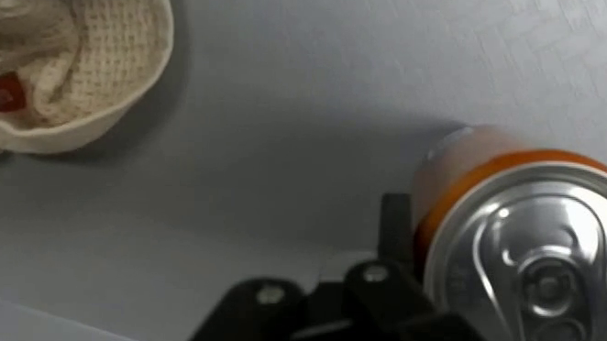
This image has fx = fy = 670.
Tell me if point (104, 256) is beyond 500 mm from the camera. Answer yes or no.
No.
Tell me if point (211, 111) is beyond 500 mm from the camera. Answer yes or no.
No.
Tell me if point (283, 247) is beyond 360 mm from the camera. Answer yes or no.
No.
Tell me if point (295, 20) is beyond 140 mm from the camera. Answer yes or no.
Yes.
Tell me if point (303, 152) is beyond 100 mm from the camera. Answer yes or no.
Yes.
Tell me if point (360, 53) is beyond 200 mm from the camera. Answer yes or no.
Yes.
